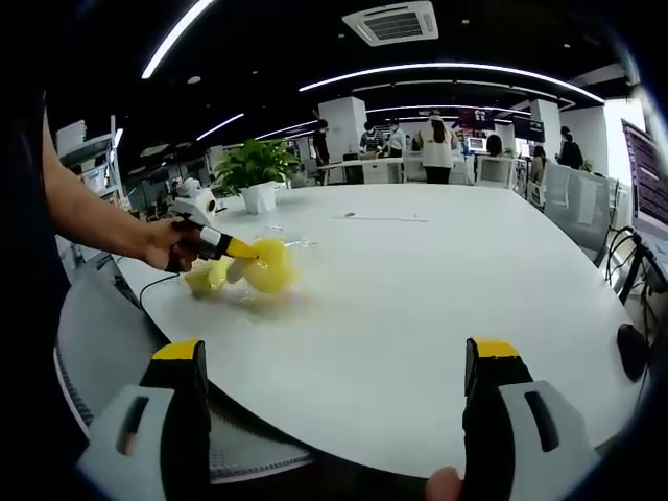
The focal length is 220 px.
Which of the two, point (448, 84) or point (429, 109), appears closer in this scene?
point (448, 84)

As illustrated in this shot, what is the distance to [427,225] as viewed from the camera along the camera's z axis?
550 millimetres

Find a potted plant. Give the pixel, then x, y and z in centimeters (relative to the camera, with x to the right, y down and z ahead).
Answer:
(254,166), at (-33.1, -32.8, 81.1)

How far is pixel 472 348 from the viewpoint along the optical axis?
0.084 meters

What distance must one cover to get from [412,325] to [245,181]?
0.855 m

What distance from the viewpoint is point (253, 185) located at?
868mm

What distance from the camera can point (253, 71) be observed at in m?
2.701

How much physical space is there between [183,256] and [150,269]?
0.412m

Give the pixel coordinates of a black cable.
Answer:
[167,278]

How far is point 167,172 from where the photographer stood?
15.428 ft

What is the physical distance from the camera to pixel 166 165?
15.248ft

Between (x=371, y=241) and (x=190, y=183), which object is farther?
(x=371, y=241)

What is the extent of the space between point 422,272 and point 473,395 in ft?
1.000

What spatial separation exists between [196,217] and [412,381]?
1.249ft

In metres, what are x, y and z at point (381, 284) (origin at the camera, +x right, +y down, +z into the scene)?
(0.073, 0.059, 0.341)

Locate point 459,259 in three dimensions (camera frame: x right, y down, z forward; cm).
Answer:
(23.5, 2.3, 37.0)

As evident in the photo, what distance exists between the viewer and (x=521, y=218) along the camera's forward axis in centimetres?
50.9

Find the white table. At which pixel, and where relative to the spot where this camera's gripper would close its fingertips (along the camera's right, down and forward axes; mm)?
[416, 282], offset (118, 1, 202)

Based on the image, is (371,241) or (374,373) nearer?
(374,373)

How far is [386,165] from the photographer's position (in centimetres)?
314.6
